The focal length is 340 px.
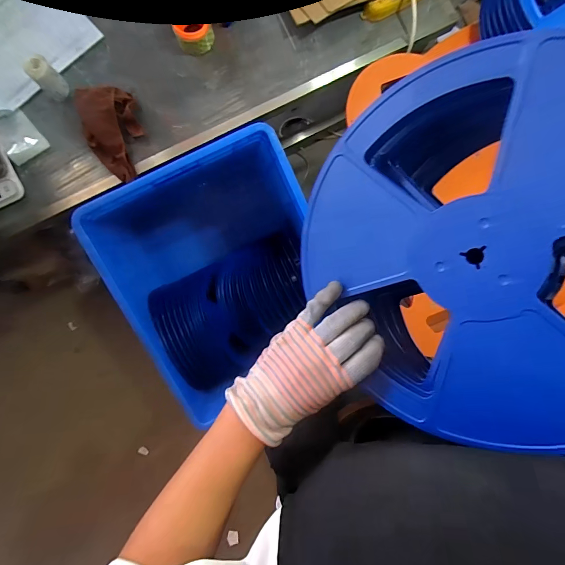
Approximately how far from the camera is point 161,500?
12.18 inches

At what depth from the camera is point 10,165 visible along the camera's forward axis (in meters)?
0.754

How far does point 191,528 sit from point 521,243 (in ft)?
1.173

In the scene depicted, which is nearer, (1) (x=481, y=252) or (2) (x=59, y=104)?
(1) (x=481, y=252)

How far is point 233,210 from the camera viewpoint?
47.03 inches

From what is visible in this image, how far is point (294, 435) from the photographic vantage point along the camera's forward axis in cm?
41.4

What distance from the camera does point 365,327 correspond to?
1.123 ft

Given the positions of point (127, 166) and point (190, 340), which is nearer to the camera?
point (127, 166)

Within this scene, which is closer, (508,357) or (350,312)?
(508,357)

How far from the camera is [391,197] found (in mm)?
315

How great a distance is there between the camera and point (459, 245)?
0.287 m

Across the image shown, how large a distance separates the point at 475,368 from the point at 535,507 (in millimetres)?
110

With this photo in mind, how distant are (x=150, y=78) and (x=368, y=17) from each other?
554 mm

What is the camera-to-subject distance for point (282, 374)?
1.065 feet

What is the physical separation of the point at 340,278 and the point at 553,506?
224mm

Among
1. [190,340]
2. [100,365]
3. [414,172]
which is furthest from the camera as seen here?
[100,365]

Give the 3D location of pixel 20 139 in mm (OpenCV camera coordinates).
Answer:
(-602, -329, 787)

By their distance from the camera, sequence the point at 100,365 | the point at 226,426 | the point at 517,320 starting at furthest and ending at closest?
the point at 100,365, the point at 226,426, the point at 517,320

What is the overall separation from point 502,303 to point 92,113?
2.784 feet

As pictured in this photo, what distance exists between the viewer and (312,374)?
316 mm

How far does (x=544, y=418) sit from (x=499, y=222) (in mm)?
158

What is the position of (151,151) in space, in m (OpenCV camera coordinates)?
(-0.308, -0.308, 0.805)

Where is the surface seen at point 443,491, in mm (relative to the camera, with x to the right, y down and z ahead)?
(101, 131, 214)
